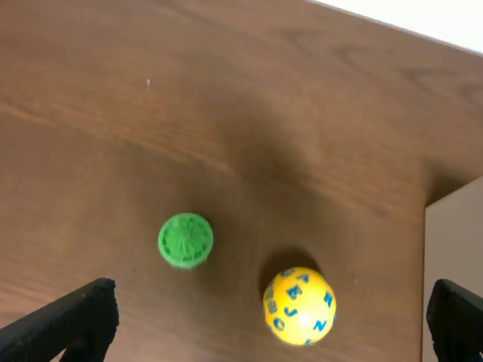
After a 180-degree roll of the camera about its lens axis, is the green round toy @ <186, 236> pictured to the left or right of the yellow toy @ <300, 303>?

Right

Does a tool sliding straight from the yellow toy @ <300, 303> to the green round toy @ <186, 236> move toward the image's right edge?

No

